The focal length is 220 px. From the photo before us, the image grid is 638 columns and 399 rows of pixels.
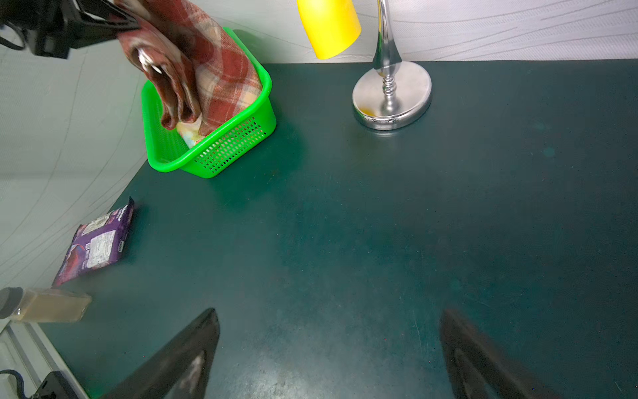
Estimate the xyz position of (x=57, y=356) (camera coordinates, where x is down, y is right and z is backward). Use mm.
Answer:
(267, -473, -401)

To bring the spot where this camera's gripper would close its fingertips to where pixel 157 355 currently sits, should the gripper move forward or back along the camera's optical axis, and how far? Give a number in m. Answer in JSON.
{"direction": "back", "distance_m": 0.024}

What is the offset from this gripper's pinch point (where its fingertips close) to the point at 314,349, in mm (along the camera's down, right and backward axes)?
(134, -9, -195)

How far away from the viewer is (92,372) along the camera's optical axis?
0.37 meters

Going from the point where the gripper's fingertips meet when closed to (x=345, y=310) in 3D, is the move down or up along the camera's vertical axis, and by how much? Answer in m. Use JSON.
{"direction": "down", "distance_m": 0.091}

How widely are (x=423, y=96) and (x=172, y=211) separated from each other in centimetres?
54.7

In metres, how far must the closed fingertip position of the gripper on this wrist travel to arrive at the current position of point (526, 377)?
0.07

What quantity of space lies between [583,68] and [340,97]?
400mm

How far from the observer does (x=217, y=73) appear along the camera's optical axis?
40.5cm

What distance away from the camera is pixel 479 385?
7.7 centimetres

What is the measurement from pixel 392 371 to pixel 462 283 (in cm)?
12.8

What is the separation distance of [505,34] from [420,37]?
5.39 inches

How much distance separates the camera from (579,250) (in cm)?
25.5

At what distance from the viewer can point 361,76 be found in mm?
503

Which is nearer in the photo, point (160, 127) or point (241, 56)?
point (241, 56)

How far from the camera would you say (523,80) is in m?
0.38

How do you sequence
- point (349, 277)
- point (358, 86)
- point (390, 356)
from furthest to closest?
1. point (358, 86)
2. point (349, 277)
3. point (390, 356)

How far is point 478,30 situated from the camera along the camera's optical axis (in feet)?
1.28

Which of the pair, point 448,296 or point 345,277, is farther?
point 345,277

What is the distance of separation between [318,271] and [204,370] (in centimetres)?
25.2

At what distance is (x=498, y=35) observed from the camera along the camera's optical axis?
38.6 cm

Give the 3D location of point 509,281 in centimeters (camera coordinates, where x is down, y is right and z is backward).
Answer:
(9.2, 22.1, -26.2)

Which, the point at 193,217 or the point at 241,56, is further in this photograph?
the point at 193,217

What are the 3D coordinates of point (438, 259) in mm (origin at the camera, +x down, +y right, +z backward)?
(76, 154, -294)

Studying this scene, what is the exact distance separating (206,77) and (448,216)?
0.46 metres

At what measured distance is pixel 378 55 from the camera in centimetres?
36.1

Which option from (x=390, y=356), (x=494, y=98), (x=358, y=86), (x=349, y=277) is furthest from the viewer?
(x=358, y=86)
